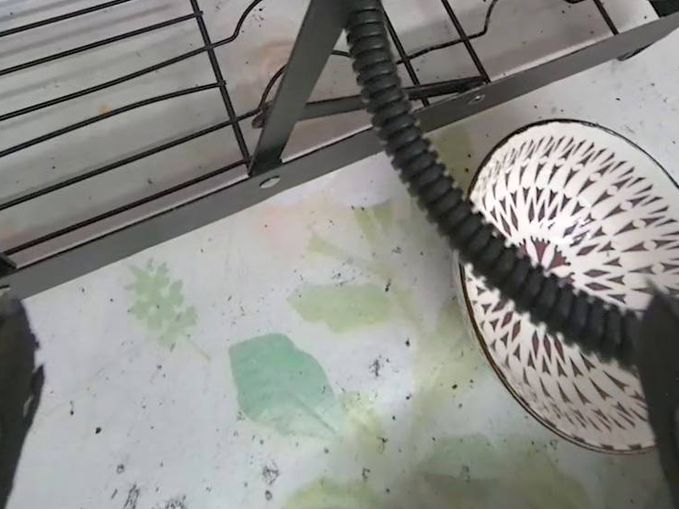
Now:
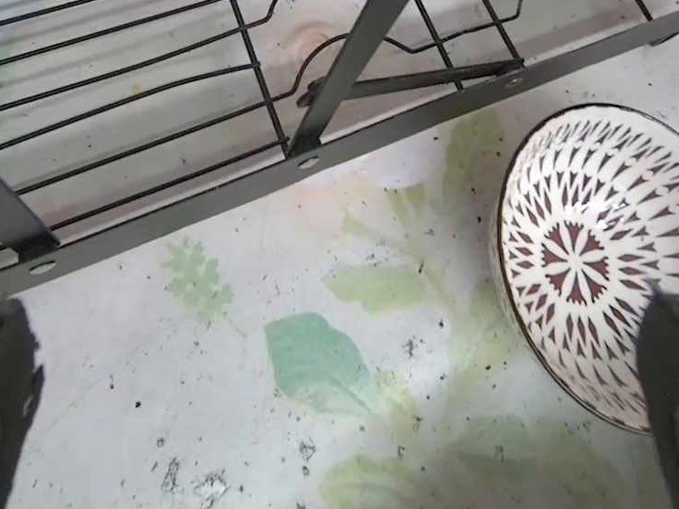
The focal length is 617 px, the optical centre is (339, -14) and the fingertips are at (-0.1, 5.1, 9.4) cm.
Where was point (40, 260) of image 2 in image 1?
out of view
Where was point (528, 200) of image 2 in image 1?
[494, 216]
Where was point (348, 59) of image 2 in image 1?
[294, 80]
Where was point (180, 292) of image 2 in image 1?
[143, 315]
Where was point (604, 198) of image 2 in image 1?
[570, 214]
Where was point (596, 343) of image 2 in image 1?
[561, 359]
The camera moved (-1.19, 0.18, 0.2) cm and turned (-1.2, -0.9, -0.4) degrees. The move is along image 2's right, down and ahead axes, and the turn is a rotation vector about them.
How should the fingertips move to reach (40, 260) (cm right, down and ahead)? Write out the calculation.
In image 1: out of view, so can't triangulate
Depth: about 20.2 cm
Right of the camera: about -9.8 cm
Down from the camera: about 8.4 cm
From the fingertips = (right, down, depth) - fingertips = (-9.8, 8.4, 20.2) - (-0.1, 5.1, 9.4) = (-9.7, 3.3, 10.8) cm
Between the fingers? no
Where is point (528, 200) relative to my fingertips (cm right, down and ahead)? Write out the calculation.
In image 1: (494, 216)
Lens distortion: small
Corrected for the turn = (494, 216) rotated by (1.2, 0.9, 0.4) degrees = (502, 203)
Shift in x = 502 - 528 = -26 px
Pixels from centre = 502 - 339 = 163 px
Depth = (focal length * move right - pixels from centre * move ahead) / shift = (617 * (-1.19) - 163 * 0.2) / (-26) = (-734.23 - 32.6) / (-26) = -766.83 / (-26) = 29.5 cm
Right of the camera: about 9.1 cm
Down from the camera: about 9.6 cm
From the fingertips = (right, down, depth) - fingertips = (9.1, 9.6, 29.5) - (-0.1, 5.1, 9.4) = (9.2, 4.5, 20.1) cm
Between the fingers? no
